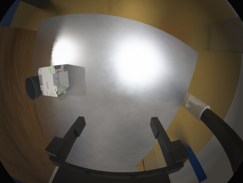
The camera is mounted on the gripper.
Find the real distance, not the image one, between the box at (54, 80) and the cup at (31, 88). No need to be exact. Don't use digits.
fifteen centimetres
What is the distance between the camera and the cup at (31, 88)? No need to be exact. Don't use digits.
twenty centimetres
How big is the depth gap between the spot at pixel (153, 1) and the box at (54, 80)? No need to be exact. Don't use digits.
fifty-five centimetres
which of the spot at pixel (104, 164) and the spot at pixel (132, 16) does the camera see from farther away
the spot at pixel (132, 16)
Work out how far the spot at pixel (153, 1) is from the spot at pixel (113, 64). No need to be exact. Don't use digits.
one hundred forty-seven centimetres
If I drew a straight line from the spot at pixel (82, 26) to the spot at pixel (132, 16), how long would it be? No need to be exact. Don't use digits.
one hundred nine centimetres
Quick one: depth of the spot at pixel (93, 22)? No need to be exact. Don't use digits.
nineteen centimetres
